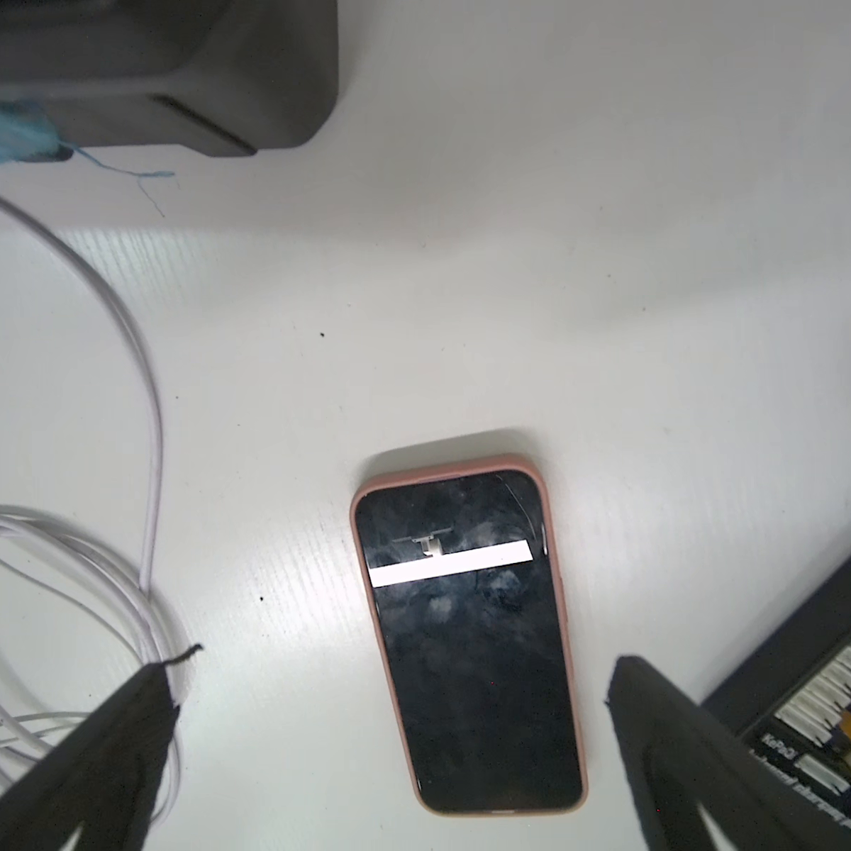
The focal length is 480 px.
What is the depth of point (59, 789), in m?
0.065
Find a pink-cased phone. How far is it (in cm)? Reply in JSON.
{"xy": [474, 640], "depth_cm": 19.0}
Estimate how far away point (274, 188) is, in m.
0.171
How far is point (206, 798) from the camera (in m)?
0.239
